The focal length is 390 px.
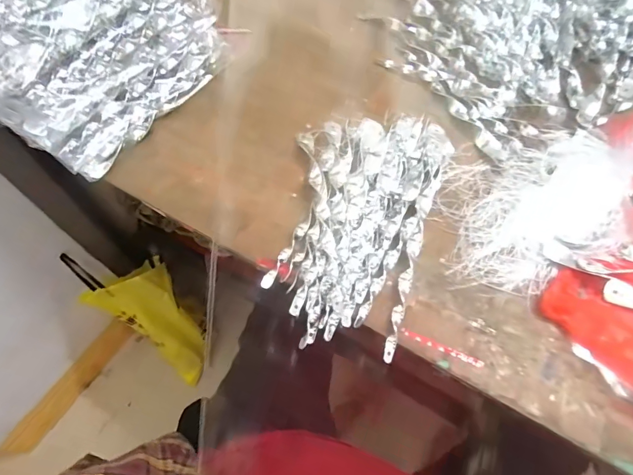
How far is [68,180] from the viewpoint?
84.4cm

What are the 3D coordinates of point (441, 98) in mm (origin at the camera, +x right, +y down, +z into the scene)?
(199, -223, 617)

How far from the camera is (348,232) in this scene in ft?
1.471

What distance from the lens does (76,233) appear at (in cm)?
93.4

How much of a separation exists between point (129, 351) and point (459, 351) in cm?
102.1

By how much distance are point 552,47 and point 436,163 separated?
0.336m

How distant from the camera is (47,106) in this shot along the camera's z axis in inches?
17.99

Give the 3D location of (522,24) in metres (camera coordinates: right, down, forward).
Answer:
(0.333, -0.345, 0.624)

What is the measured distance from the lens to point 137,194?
58.1 cm

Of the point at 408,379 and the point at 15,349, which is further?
the point at 408,379

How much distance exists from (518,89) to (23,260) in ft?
3.139

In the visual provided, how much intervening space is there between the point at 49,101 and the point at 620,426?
2.297 feet

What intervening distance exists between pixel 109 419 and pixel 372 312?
0.949 m

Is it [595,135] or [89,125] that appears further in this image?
[595,135]

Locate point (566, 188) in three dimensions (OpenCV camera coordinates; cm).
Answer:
(32.7, -6.4, 50.5)

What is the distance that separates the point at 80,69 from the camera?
47.7cm

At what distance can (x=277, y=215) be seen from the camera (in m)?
0.502

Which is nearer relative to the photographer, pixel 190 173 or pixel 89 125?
pixel 89 125

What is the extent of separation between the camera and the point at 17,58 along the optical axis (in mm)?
417

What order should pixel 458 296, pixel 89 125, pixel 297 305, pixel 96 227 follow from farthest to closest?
pixel 96 227
pixel 89 125
pixel 458 296
pixel 297 305

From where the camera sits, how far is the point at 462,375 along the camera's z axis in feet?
1.296

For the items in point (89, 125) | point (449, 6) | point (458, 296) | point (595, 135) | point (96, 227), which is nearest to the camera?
point (458, 296)

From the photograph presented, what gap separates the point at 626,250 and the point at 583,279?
6.8 centimetres
